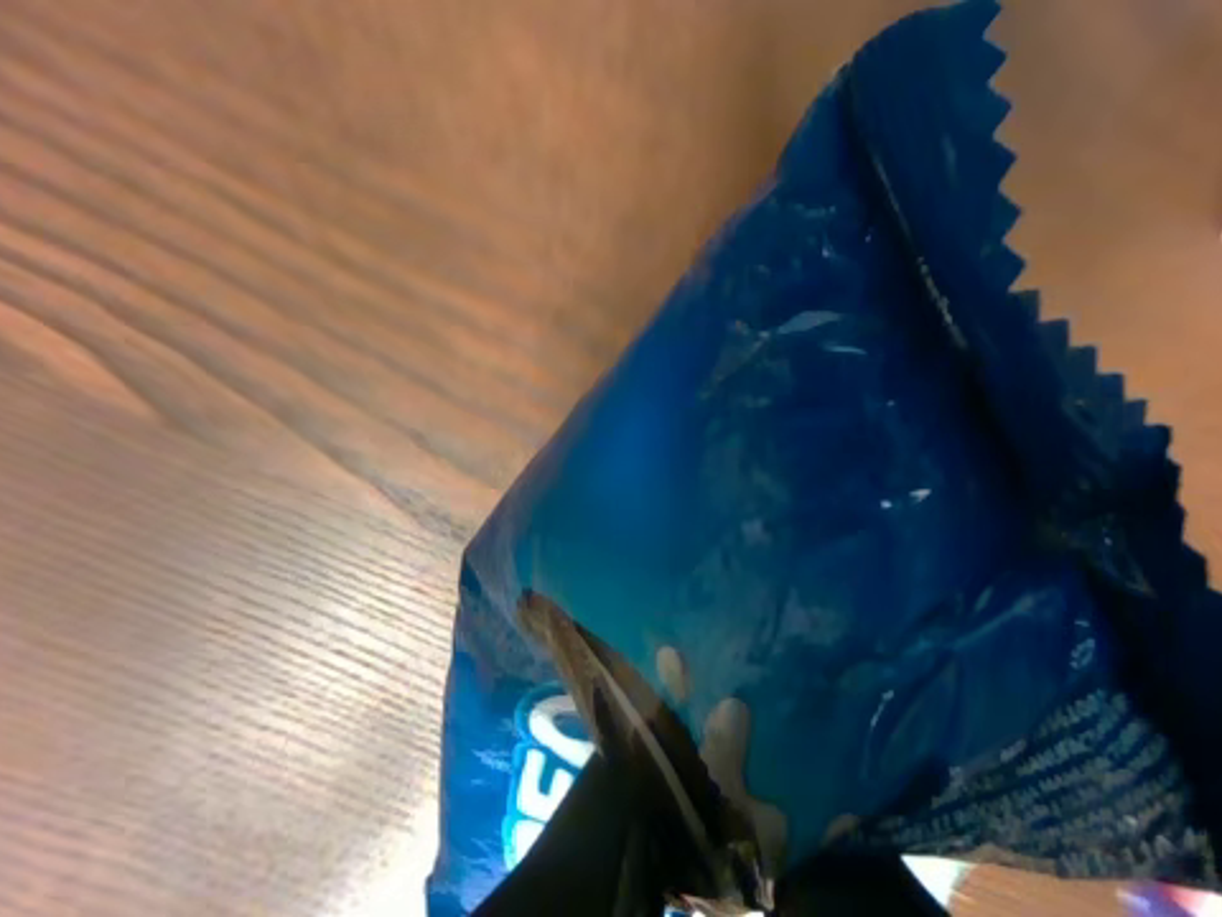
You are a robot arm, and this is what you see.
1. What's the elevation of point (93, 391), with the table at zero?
It's 0.0 centimetres up.
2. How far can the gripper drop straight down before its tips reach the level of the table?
The drop is 15.7 centimetres.
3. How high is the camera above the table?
It's 24.8 centimetres up.
